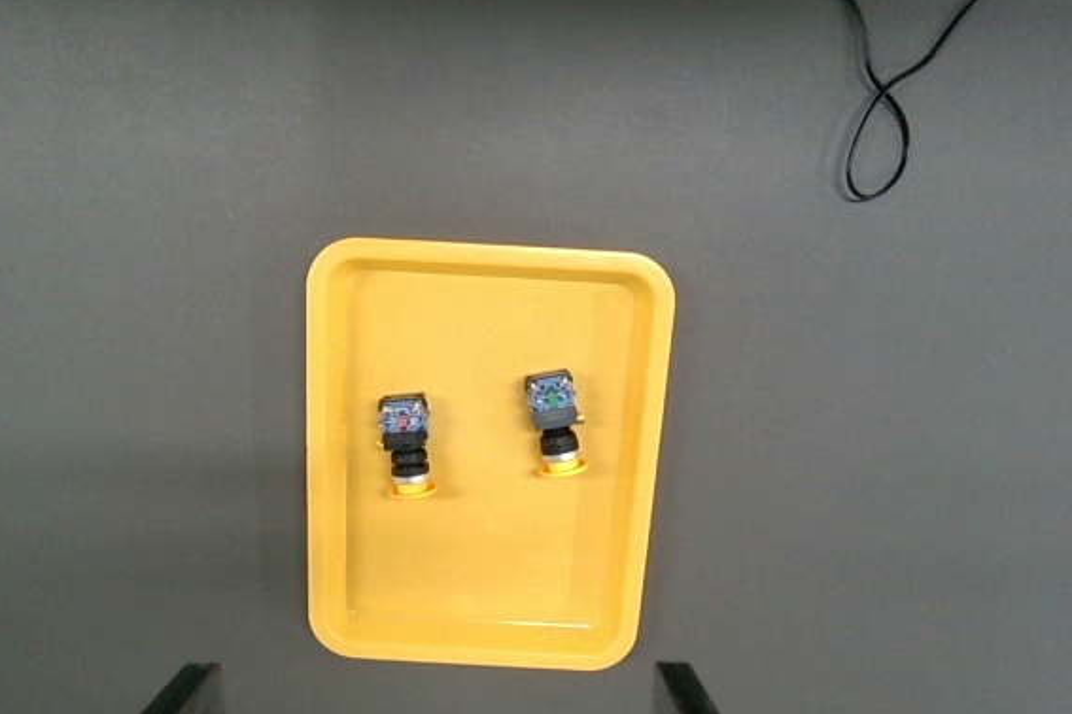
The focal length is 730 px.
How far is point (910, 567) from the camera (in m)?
0.600
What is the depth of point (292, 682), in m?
0.640
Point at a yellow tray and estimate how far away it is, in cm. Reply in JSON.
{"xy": [486, 318], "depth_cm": 55.8}
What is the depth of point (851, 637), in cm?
61.7
